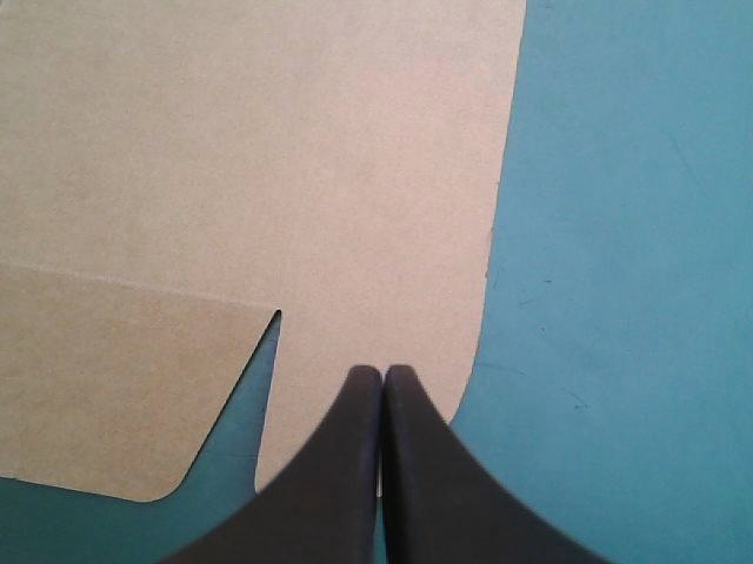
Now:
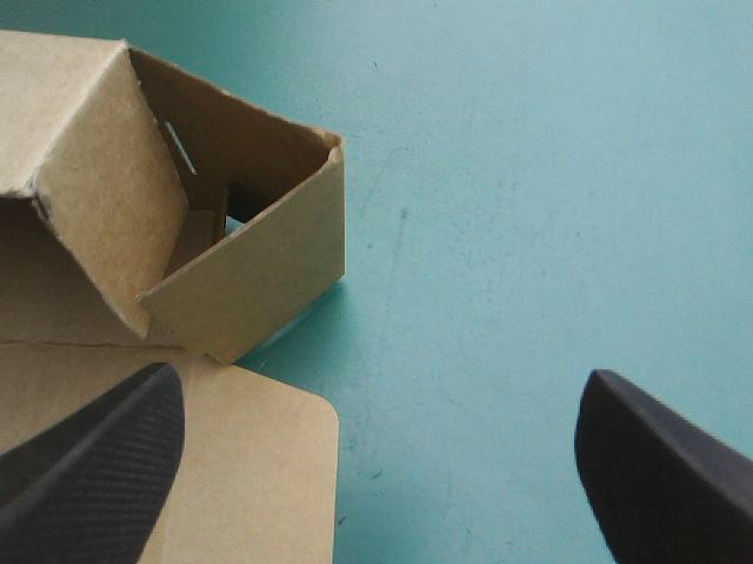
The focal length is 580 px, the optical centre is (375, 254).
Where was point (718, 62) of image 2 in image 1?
out of view
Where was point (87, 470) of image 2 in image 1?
on the gripper
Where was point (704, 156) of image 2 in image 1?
out of view
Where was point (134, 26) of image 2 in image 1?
out of view
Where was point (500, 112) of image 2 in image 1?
out of view
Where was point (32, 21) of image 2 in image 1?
out of view
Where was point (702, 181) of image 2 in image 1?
out of view
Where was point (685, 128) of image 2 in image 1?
out of view
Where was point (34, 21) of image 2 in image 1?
out of view
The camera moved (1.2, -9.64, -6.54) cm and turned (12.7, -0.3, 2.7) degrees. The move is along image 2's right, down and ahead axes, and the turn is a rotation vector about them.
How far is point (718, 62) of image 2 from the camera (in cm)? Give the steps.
Same point in image 1: out of view, so can't triangulate
Depth ≈ 51.4 cm
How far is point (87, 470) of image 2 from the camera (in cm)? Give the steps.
Same point in image 1: it moves with the camera, so can't triangulate
Depth ≈ 8.5 cm
